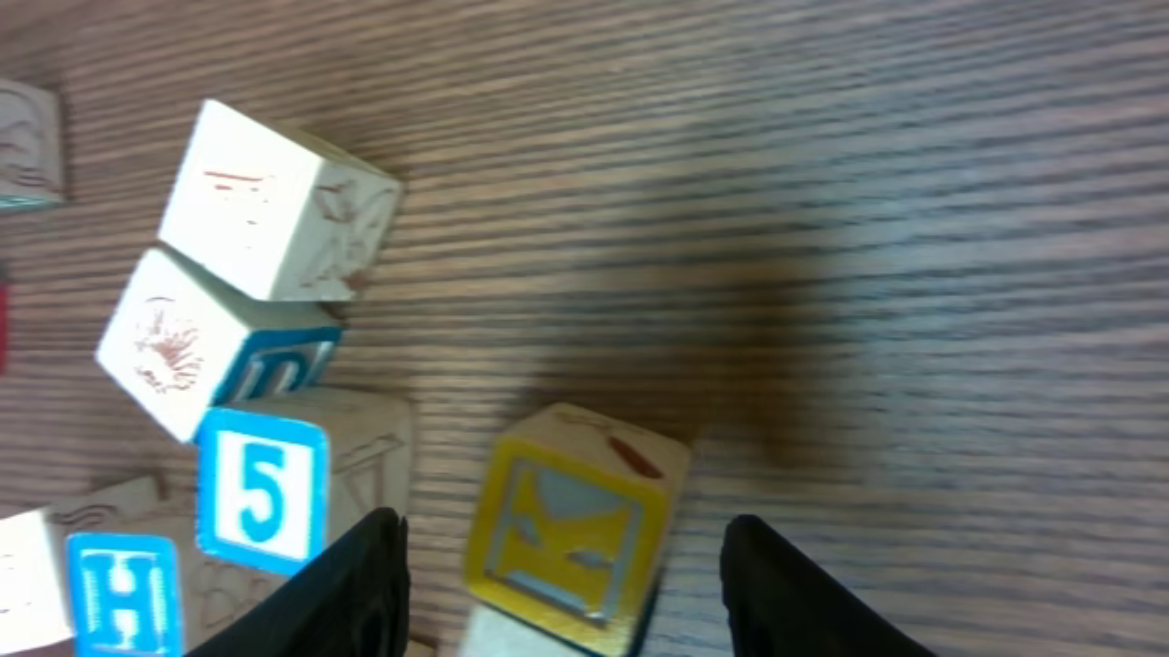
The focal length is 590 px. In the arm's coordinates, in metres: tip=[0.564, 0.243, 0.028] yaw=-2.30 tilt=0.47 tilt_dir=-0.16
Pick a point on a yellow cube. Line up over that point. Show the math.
Yellow cube: at (581, 486)
Where the gripper would land: (577, 543)
Gap right in the picture ≈ 0.001 m
Gap up in the picture ≈ 0.009 m
Picture right, in the arm's axes = (cos(yaw), sin(yaw)) = (cos(-2.30), sin(-2.30)) = (-0.666, -0.746)
Picture up, in the arm's axes = (-sin(yaw), cos(yaw)) = (0.746, -0.666)
Move = gap right · picture right + gap up · picture up = 0.001 · (-0.666, -0.746) + 0.009 · (0.746, -0.666) = (0.006, -0.007) m
Goal = tip + move = (0.564, 0.243) + (0.006, -0.007) = (0.570, 0.236) m
Distance to move = √(0.006² + (-0.007)²) = 0.009 m
Lined up before moving (within 0.02 m)? 0.009 < 0.02, so yes
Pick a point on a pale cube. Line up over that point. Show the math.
Pale cube: at (305, 453)
Where the gripper would land: (577, 543)
Gap right in the picture ≈ -0.053 m
Gap up in the picture ≈ 0.010 m
Picture right, in the arm's axes = (cos(yaw), sin(yaw)) = (cos(-2.30), sin(-2.30)) = (-0.666, -0.746)
Picture up, in the arm's axes = (-sin(yaw), cos(yaw)) = (0.746, -0.666)
Move = gap right · picture right + gap up · picture up = -0.053 · (-0.666, -0.746) + 0.010 · (0.746, -0.666) = (0.043, 0.033) m
Goal = tip + move = (0.564, 0.243) + (0.043, 0.033) = (0.607, 0.276) m
Distance to move = √(0.043² + 0.033²) = 0.054 m
Lined up before moving (within 0.02 m)? 0.054 ≥ 0.02, so no
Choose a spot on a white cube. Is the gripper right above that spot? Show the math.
White cube: at (282, 207)
Where the gripper would land: (577, 543)
Gap right in the picture ≈ -0.058 m
Gap up in the picture ≈ 0.056 m
Picture right, in the arm's axes = (cos(yaw), sin(yaw)) = (cos(-2.30), sin(-2.30)) = (-0.666, -0.746)
Picture up, in the arm's axes = (-sin(yaw), cos(yaw)) = (0.746, -0.666)
Move = gap right · picture right + gap up · picture up = -0.058 · (-0.666, -0.746) + 0.056 · (0.746, -0.666) = (0.080, 0.006) m
Goal = tip + move = (0.564, 0.243) + (0.080, 0.006) = (0.644, 0.249) m
Distance to move = √(0.080² + 0.006²) = 0.080 m
Lined up (within 0.02 m)? 0.080 ≥ 0.02, so no
